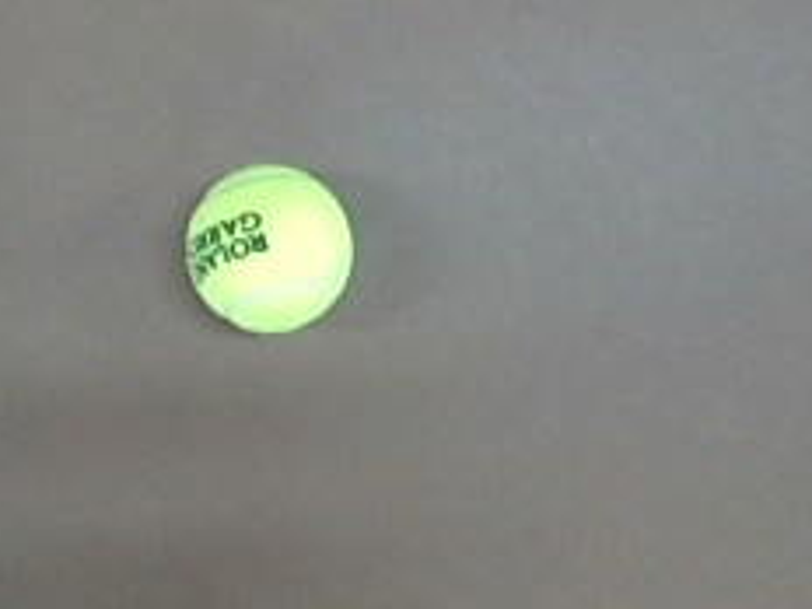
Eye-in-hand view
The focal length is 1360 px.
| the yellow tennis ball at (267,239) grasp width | 6.5 centimeters |
